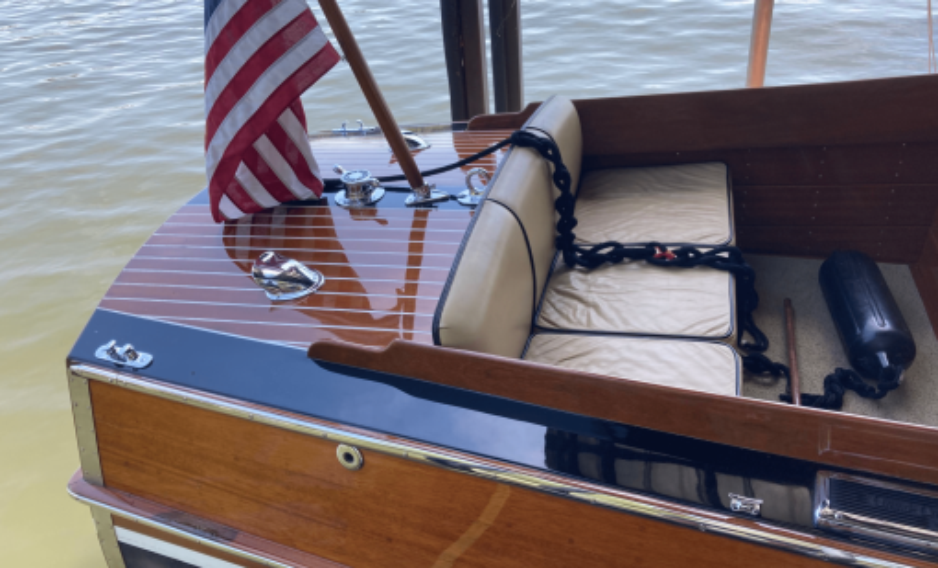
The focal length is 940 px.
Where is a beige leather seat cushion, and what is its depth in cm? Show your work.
Pixel: (642, 359)
Opposite edges: (528, 346), (738, 372)
Apparent size = √((738 - 528)² + (372 - 346)²) = 212 px
Actual size ≈ 51.9 cm
Depth = focal length × actual size / apparent size = 940 × 51.9 / 212 = 230.1 cm
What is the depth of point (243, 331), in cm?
227.6
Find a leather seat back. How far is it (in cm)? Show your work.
Pixel: (510, 245)
Opposite edges: (469, 350), (565, 100)
Apparent size = √((565 - 469)² + (350 - 100)²) = 268 px
Actual size ≈ 65.9 cm
Depth = focal length × actual size / apparent size = 940 × 65.9 / 268 = 231.1 cm
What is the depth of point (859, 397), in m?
2.499
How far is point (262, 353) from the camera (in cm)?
220.9
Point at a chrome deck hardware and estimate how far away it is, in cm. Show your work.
Pixel: (285, 276)
Opposite edges: (251, 269), (320, 285)
Apparent size = √((320 - 251)² + (285 - 269)²) = 71 px
Actual size ≈ 18.2 cm
Depth = focal length × actual size / apparent size = 940 × 18.2 / 71 = 241.0 cm
